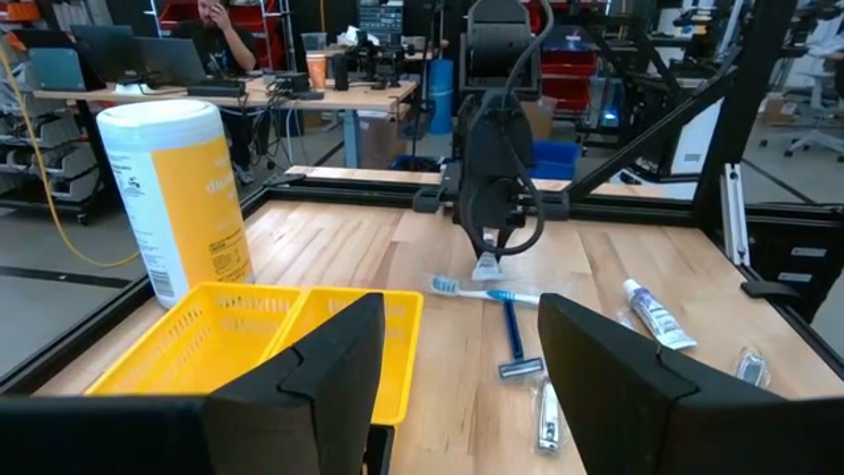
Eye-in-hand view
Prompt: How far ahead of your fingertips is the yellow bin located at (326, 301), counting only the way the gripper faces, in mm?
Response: ~280 mm

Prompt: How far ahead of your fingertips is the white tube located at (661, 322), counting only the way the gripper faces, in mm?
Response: ~289 mm

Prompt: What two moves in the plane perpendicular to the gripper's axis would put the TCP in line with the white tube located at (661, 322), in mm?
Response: right by 233 mm and down by 174 mm

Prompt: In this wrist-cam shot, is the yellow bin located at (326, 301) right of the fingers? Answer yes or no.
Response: no

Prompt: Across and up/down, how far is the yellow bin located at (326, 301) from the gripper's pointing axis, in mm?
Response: left by 109 mm and down by 144 mm

